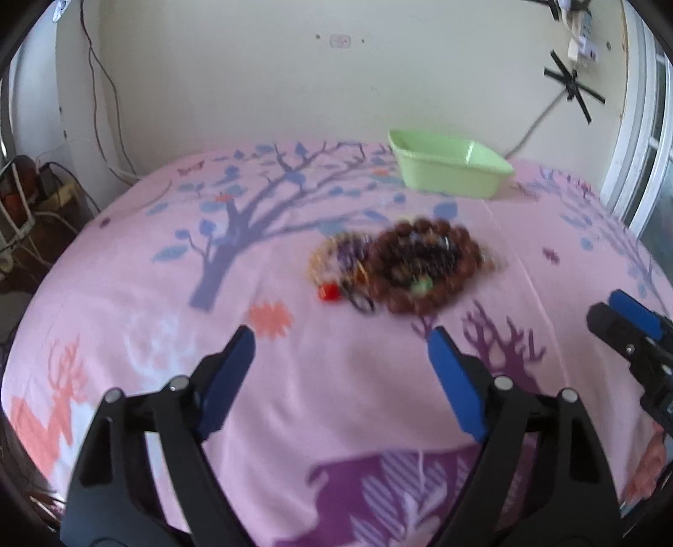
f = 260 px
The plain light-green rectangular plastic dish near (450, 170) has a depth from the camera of 28 centimetres.
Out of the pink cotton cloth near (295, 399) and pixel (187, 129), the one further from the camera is pixel (187, 129).
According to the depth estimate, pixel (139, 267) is 21 centimetres from the camera.
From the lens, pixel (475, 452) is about 10 centimetres away.
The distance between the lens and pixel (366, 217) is 27 centimetres.
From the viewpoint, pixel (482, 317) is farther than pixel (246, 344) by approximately 7 centimetres.
